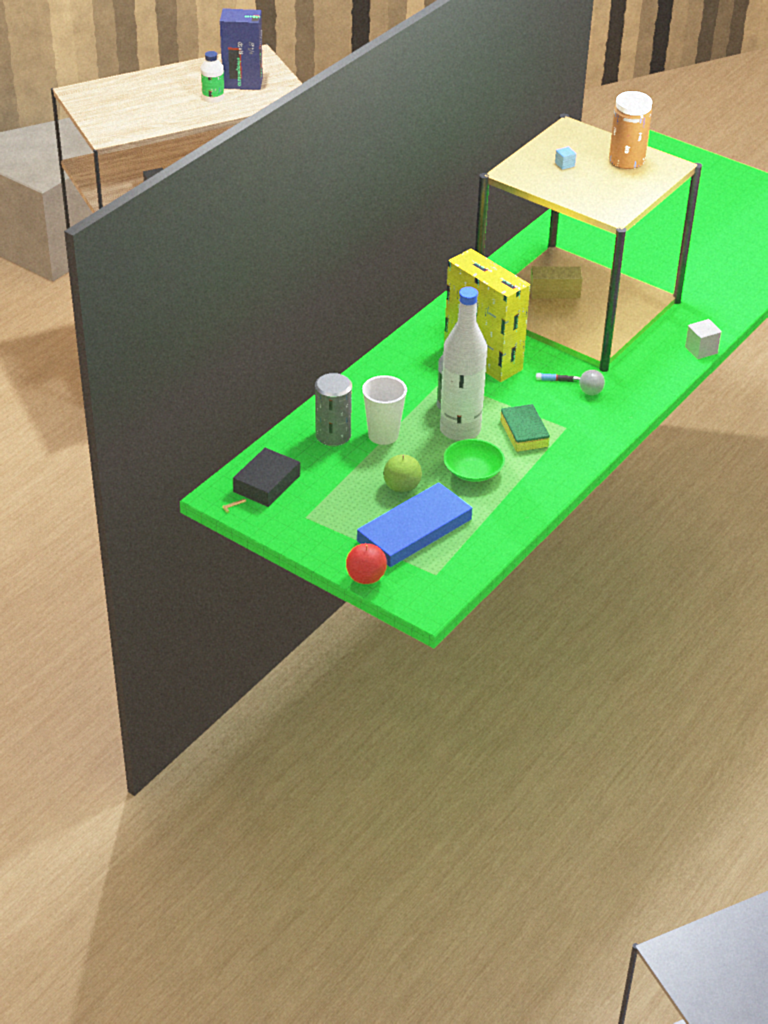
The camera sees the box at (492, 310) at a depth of 340 cm.
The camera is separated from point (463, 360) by 322 cm.
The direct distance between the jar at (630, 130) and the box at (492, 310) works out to 42 cm.
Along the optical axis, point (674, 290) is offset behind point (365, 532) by 55 cm.
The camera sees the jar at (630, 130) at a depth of 340 cm.
